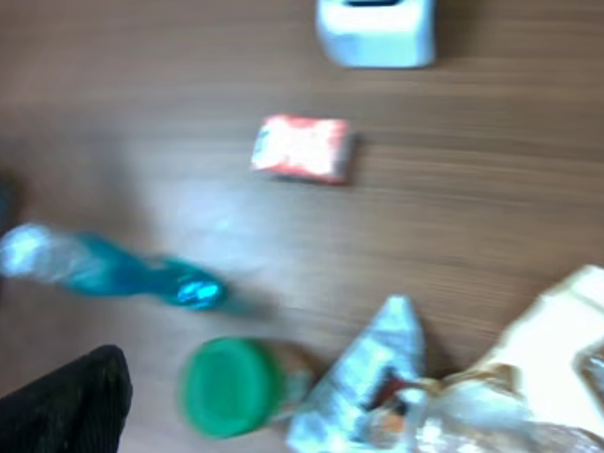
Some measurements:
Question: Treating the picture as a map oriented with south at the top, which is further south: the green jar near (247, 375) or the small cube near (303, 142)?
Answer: the small cube

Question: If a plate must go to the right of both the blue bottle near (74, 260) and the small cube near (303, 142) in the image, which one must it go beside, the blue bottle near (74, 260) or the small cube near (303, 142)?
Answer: the small cube

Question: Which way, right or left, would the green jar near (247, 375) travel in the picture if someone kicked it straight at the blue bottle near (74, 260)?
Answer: left

